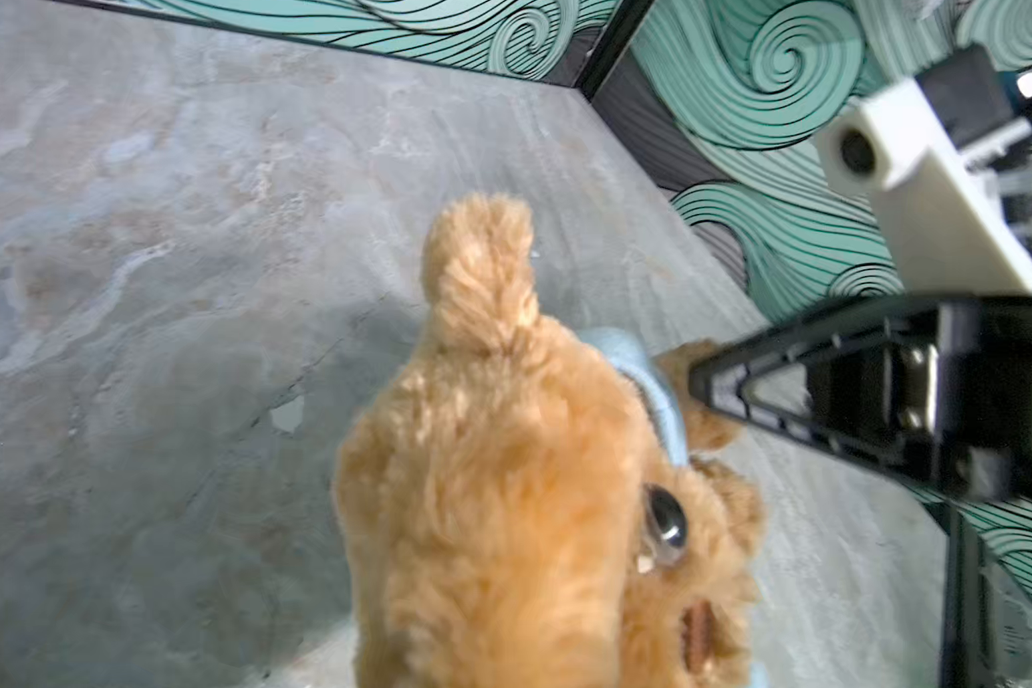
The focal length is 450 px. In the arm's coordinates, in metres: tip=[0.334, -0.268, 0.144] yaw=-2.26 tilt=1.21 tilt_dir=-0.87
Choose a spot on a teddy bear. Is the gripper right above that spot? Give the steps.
Teddy bear: at (555, 655)
Where the gripper would land: (363, 684)
Offset right in the image ≈ -0.009 m, ignoring height (the point only appears right of the landing spot because of the viewpoint)
Offset up in the image ≈ -0.013 m, ignoring height (the point only appears above the landing spot because of the viewpoint)
Image right, in the arm's axes = (cos(yaw), sin(yaw)) = (cos(-2.26), sin(-2.26)) = (-0.636, -0.772)
Image up, in the arm's axes = (-sin(yaw), cos(yaw)) = (0.772, -0.636)
Move = offset right · image right + offset up · image up = -0.009 · (-0.636, -0.772) + (-0.013) · (0.772, -0.636) = (-0.004, 0.015) m
Target = tip + move = (0.334, -0.268) + (-0.004, 0.015) = (0.330, -0.253) m
Length of the move = √((-0.004)² + 0.015²) = 0.016 m
Lined up (within 0.02 m)? 0.016 < 0.02, so yes
